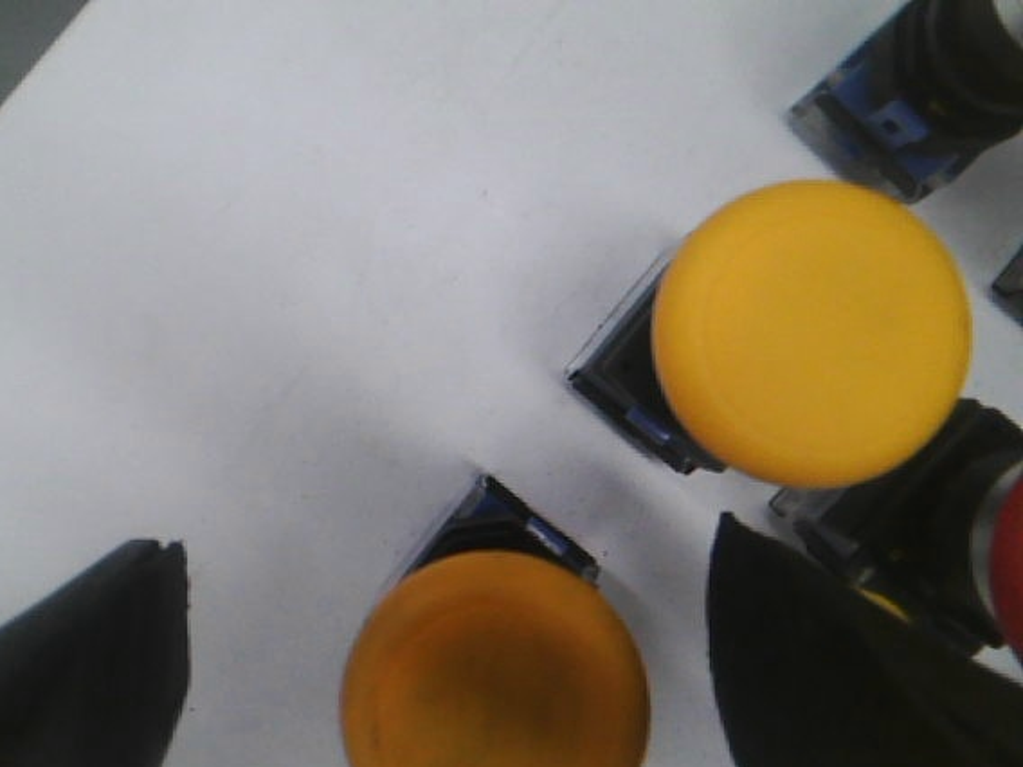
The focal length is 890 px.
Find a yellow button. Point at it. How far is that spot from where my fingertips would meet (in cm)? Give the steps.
Where the fingertips would meet: at (444, 648), depth ≈ 11.6 cm
Yellow button: at (813, 328), depth ≈ 11.0 cm
Forward = object depth - fingertip depth = 11.0 - 11.6 = -0.6 cm
Right of the fingertips ≈ 4.5 cm
Down from the fingertips ≈ -4.1 cm
Straight-line distance = sqrt(forward^2 + right^2 + down^2) = sqrt((-0.6)^2 + 4.5^2 + (-4.1)^2) = 6.1 cm
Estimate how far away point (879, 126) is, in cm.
16.4
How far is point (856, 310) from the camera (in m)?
0.110
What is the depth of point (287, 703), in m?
0.185
